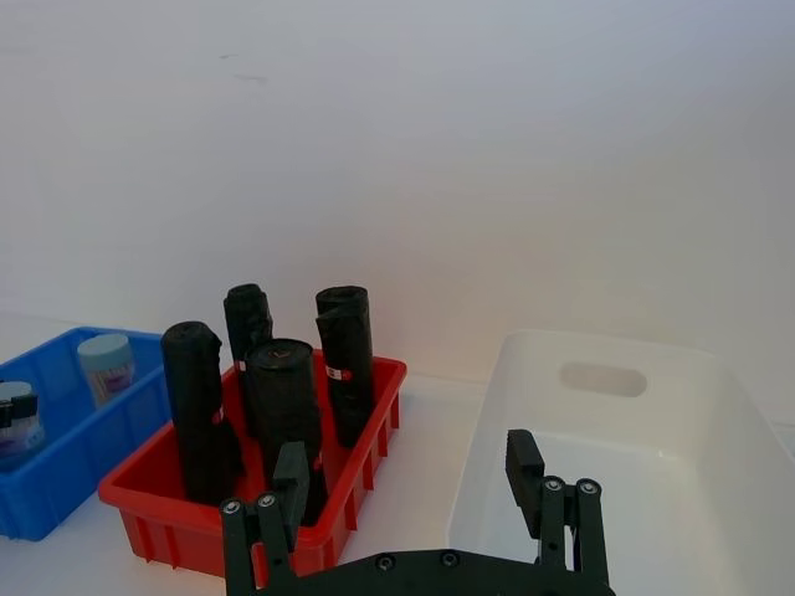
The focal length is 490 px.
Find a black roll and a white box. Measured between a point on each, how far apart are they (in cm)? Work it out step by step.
Black roll: pixel (211, 460), depth ≈ 39.8 cm
White box: pixel (647, 419), depth ≈ 46.0 cm
Gap across the image ≈ 38.9 cm
Depth gap = 46.0 - 39.8 = 6.2 cm
Total distance = sqrt(gap across the image^2 + depth gap^2) = sqrt(38.9^2 + 6.2^2) = 39.4 cm
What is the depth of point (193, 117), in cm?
58.3
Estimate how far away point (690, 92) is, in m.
0.43
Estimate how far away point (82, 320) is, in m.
0.76
